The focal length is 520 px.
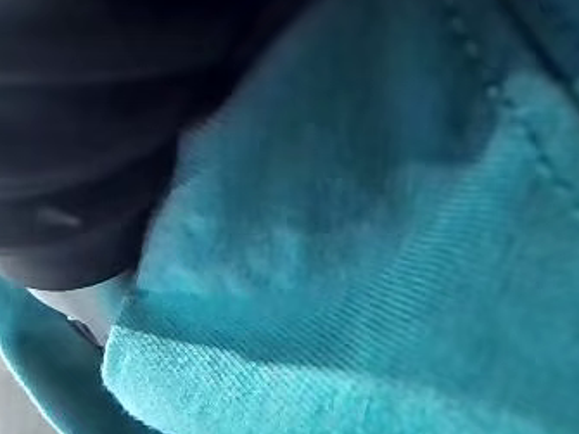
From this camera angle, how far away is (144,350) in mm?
68

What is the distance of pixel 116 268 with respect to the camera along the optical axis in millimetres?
78

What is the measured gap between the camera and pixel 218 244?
66mm

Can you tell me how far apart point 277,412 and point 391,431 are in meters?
0.014

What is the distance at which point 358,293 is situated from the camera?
0.197ft

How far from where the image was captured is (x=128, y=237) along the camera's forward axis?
7.2 cm

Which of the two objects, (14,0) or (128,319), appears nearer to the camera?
(14,0)

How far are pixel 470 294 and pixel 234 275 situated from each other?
0.028m

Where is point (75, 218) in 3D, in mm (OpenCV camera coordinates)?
(-26, 0, 65)

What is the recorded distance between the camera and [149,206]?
0.070 metres

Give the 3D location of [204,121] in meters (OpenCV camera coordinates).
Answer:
(-0.010, -0.011, 0.065)

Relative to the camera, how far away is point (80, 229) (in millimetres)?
66

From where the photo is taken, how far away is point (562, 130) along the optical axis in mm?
54

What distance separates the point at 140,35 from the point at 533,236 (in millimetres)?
45

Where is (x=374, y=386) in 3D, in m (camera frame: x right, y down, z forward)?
(0.010, 0.019, 0.057)

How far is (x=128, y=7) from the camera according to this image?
0.177 ft
